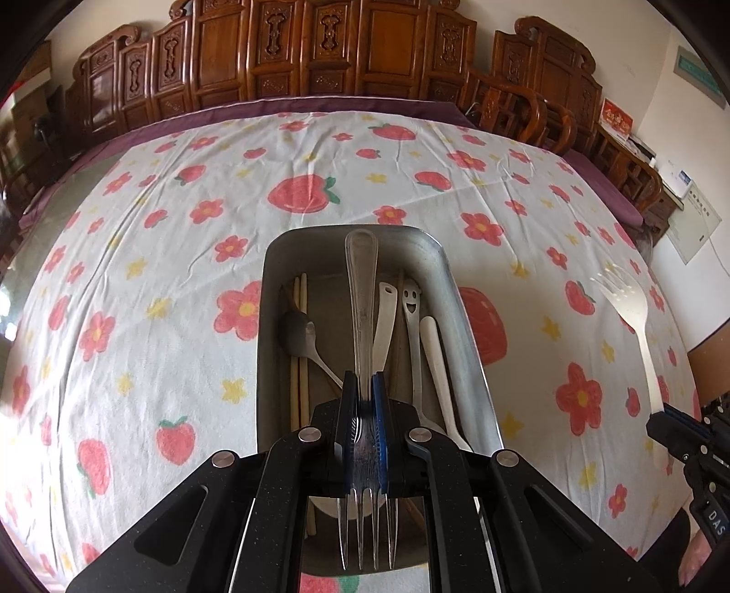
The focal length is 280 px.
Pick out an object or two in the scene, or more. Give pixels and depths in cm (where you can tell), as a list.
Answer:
- grey metal tray (461, 329): 16.5 cm
- white plastic fork (632, 315)
- tablecloth (183, 256): 23.5 cm
- metal spoon (299, 335): 18.8 cm
- steel fork (362, 292)

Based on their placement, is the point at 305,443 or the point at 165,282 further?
the point at 165,282

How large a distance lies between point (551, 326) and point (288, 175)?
346 mm

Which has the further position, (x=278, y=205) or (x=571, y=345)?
(x=278, y=205)

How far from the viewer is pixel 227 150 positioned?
353 millimetres

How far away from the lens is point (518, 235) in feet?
0.974

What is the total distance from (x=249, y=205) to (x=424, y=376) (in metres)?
0.253

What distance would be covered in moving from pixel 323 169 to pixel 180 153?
11.27 inches

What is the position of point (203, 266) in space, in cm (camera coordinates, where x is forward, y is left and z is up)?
(23.0, 15.1, 4.1)

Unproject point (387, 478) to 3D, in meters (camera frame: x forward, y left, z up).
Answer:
(0.065, -0.006, -0.045)

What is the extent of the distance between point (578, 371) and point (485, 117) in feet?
3.094

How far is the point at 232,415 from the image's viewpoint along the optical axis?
0.545ft

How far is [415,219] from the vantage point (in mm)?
286

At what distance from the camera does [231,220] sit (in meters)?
0.265

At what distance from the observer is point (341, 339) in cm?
20.4

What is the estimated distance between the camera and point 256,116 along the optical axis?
706mm

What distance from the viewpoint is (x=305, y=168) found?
1.074ft

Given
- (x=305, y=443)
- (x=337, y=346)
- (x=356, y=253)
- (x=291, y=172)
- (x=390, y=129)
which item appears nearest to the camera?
(x=305, y=443)
